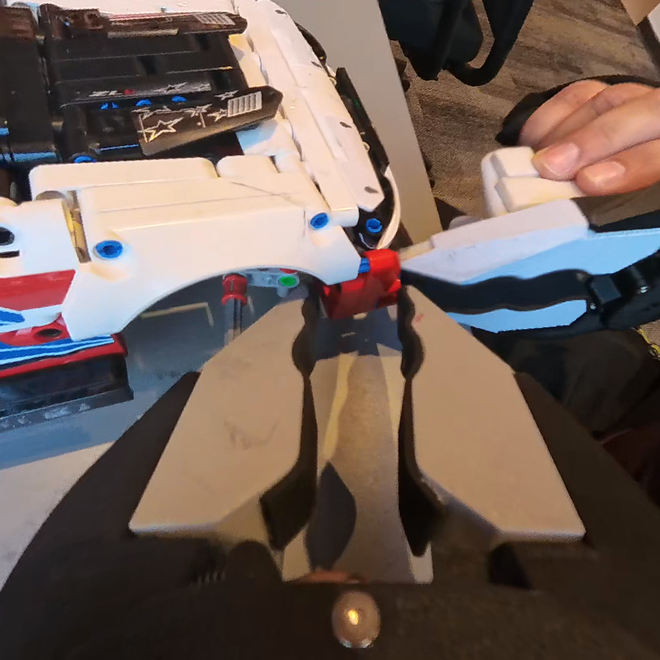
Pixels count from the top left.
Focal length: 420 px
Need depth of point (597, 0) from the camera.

86.5 inches, roughly.

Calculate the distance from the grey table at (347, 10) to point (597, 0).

About 115.1 inches.

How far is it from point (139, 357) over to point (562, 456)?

Around 5.3 inches.

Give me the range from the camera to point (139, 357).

About 5.9 inches.

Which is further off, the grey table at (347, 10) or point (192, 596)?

Looks like the grey table at (347, 10).

